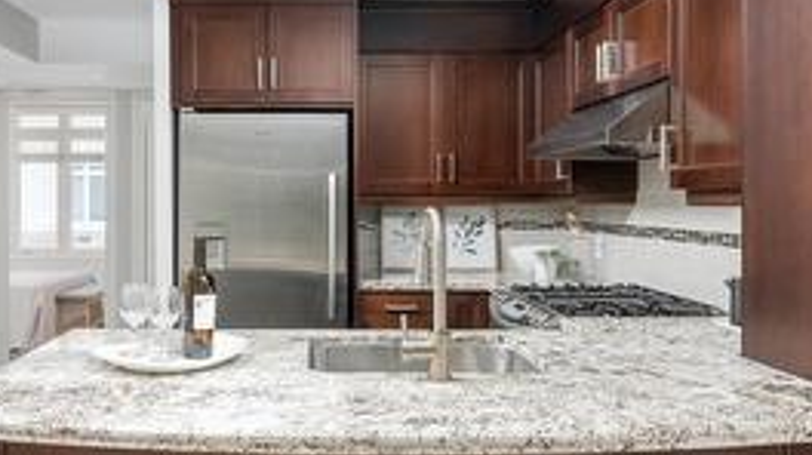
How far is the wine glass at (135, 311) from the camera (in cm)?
213.9
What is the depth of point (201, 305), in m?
1.983
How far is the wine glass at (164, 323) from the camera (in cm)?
215.0
